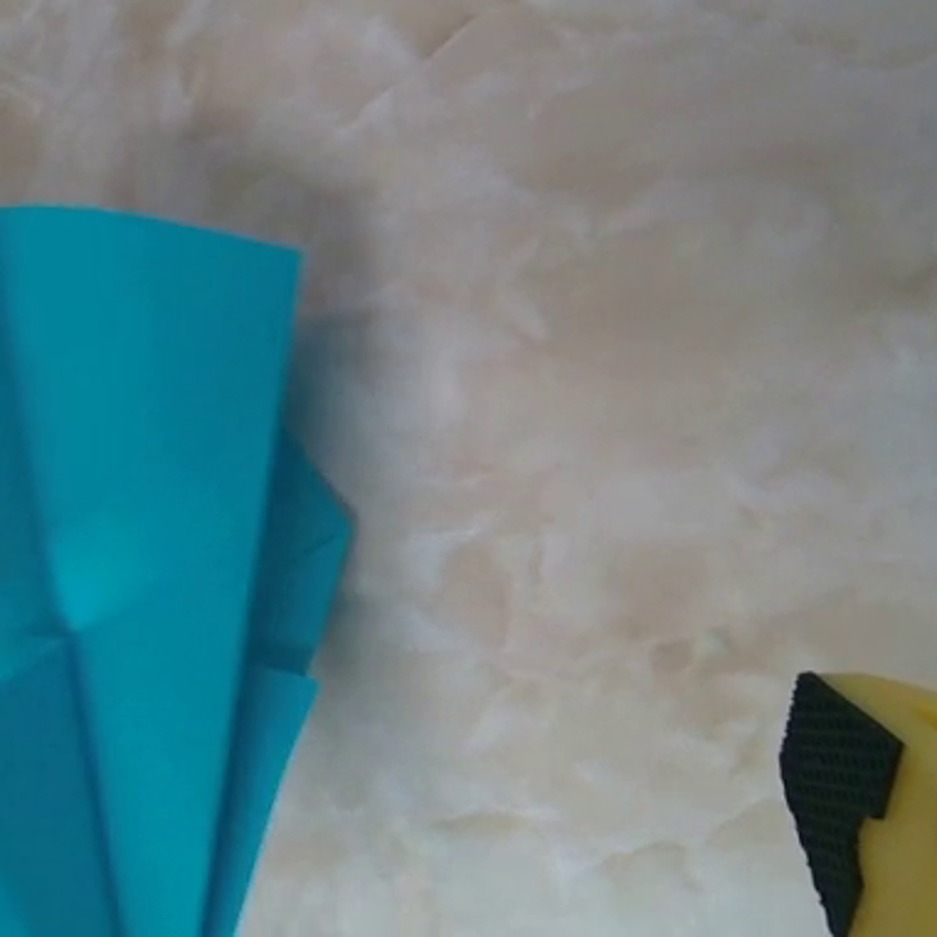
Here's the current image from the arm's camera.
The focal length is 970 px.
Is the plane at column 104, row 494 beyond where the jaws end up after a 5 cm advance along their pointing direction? yep
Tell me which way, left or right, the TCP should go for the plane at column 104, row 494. left
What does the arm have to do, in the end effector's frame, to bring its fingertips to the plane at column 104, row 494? left 5.9 cm, then down 4.7 cm, then forward 10.9 cm
